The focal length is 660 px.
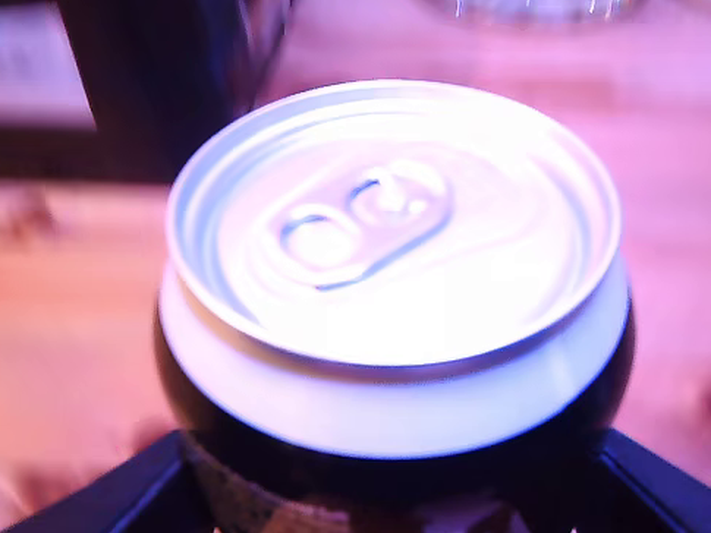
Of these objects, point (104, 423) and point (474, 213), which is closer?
point (474, 213)

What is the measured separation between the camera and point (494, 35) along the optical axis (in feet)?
1.21

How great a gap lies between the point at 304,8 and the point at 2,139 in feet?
0.66

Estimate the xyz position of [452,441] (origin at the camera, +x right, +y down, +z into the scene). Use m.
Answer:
(0.010, 0.018, 0.069)

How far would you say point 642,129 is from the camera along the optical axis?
0.984 feet

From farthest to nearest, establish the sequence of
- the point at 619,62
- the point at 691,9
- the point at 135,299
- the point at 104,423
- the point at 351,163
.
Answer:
the point at 691,9 → the point at 619,62 → the point at 135,299 → the point at 104,423 → the point at 351,163

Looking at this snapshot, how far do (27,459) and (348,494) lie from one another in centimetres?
16.1

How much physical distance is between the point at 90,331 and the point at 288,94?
6.27 inches

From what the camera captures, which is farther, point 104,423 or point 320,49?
point 320,49

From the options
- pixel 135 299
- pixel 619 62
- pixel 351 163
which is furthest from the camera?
pixel 619 62

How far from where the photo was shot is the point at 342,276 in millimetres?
81

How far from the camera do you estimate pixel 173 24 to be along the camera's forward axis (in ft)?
0.81

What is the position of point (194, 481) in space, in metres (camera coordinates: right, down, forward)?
(-0.025, 0.034, 0.105)

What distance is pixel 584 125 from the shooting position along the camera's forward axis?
30.5 centimetres

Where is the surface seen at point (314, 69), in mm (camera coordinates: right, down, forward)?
(-21, -103, 350)

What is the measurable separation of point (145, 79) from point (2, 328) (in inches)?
3.99

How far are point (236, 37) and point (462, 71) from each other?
0.402ft

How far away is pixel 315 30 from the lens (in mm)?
381

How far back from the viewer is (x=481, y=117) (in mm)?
101

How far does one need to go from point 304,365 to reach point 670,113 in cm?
29.4

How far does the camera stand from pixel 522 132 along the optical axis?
9.8 cm

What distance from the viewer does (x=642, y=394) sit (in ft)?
0.66
